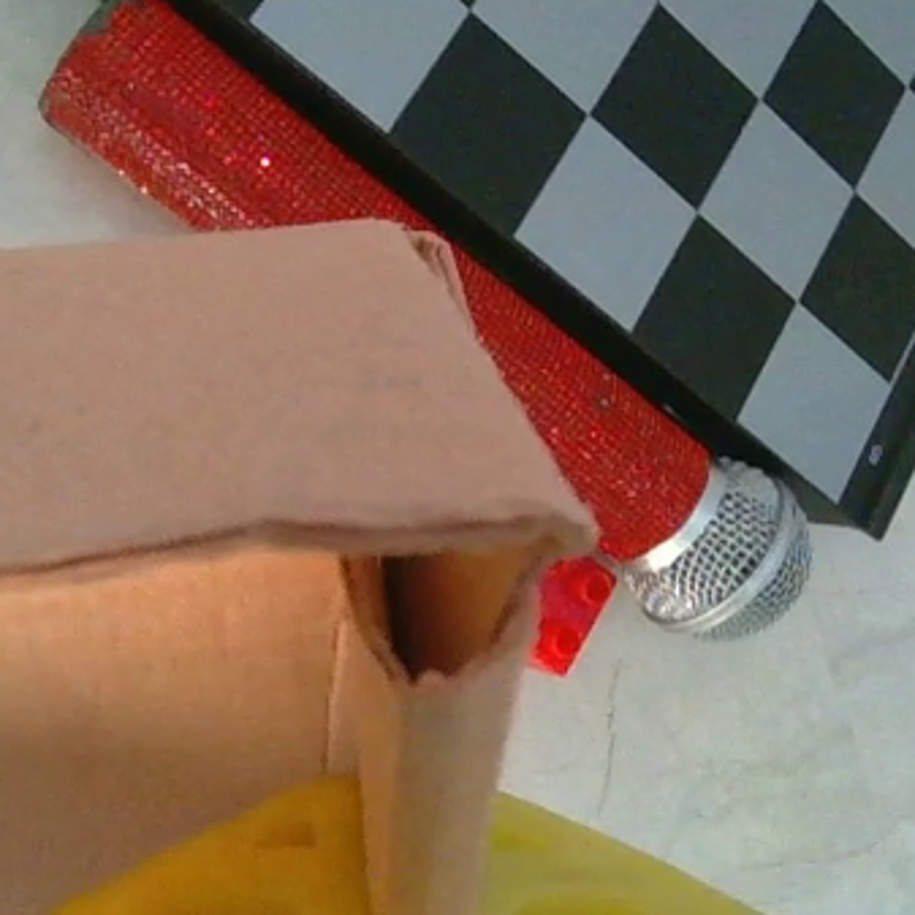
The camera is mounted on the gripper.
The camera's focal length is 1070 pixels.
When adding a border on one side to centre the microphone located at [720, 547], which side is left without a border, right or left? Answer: left
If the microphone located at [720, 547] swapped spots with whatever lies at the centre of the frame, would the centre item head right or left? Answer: right
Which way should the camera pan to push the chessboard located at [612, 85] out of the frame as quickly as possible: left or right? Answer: left
